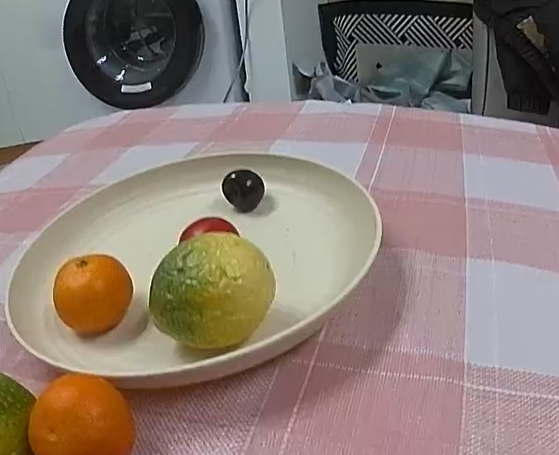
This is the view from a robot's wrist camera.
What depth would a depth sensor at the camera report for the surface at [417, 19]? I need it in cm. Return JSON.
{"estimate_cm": 193}
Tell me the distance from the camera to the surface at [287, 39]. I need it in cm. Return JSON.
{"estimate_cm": 146}
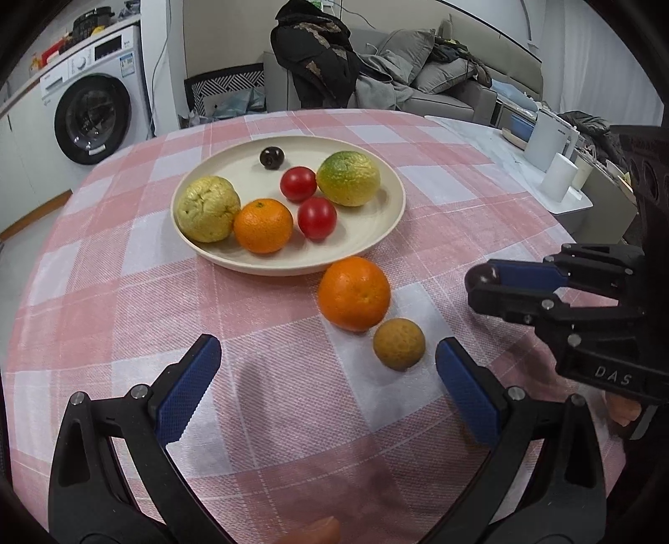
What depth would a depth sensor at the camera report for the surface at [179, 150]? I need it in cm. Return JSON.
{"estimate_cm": 35}
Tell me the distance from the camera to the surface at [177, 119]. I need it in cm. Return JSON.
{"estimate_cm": 102}
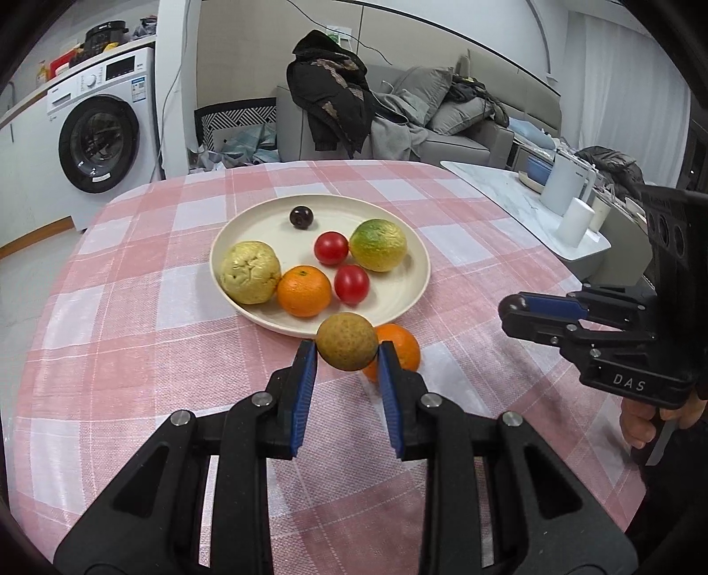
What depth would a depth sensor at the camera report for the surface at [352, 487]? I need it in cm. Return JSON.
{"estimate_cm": 14}
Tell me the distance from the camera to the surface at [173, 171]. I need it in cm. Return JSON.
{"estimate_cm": 107}
